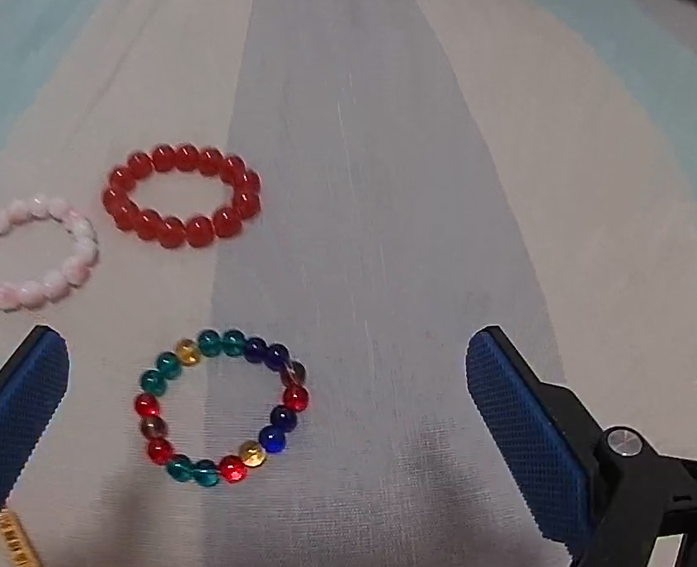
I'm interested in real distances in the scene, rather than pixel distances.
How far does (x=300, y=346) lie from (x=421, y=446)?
0.063 meters

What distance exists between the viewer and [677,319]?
0.223 m

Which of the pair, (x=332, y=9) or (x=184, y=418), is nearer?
(x=184, y=418)

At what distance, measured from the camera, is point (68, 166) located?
0.247 m

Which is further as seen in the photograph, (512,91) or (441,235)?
(512,91)

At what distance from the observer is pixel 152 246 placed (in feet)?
0.736

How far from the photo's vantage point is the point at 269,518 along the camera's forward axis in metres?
0.168

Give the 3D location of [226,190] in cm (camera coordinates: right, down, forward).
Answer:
(-6.1, -4.6, 24.7)

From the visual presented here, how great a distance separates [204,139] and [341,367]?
0.500 ft

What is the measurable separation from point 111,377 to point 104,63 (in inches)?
9.70

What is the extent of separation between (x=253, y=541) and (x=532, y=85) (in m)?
0.323

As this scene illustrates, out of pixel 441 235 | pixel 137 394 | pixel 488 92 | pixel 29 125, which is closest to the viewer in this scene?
pixel 137 394

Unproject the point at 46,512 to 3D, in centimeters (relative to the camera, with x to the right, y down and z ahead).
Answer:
(-10.8, 9.3, 15.4)

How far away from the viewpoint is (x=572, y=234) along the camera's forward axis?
24.9 cm

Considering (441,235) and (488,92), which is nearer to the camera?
(441,235)

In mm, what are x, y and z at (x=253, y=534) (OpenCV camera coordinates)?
(-30, 91, 165)

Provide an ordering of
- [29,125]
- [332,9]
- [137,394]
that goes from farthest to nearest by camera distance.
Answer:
[332,9] → [29,125] → [137,394]

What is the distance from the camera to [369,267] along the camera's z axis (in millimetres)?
230

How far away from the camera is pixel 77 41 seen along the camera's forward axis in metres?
0.328

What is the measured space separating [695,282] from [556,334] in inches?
4.11

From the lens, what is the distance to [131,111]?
0.914 ft

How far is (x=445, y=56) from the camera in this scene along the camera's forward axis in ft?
1.110

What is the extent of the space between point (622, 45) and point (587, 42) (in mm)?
44
